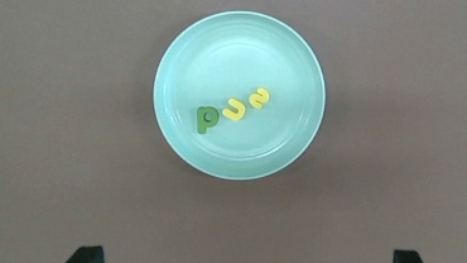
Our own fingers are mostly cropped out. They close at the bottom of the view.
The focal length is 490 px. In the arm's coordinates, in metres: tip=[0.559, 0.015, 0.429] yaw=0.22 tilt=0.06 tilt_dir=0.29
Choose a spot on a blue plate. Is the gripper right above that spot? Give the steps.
Blue plate: pixel (239, 85)
Spot straight below the gripper: (252, 94)
Error right in the image ≈ -0.016 m
Error up in the image ≈ 0.012 m
Image right, in the arm's axes = (cos(yaw), sin(yaw)) = (cos(0.22), sin(0.22)) = (0.976, 0.218)
Image up, in the arm's axes = (-sin(yaw), cos(yaw)) = (-0.218, 0.976)
Move = error right · image right + error up · image up = -0.016 · (0.976, 0.218) + 0.012 · (-0.218, 0.976) = (-0.018, 0.008) m
Target = tip + move = (0.559, 0.015) + (-0.018, 0.008) = (0.541, 0.023) m
Distance to move = √((-0.018)² + 0.008²) = 0.01970 m
Lined up (within 0.02 m)? 0.01970 < 0.02, so yes
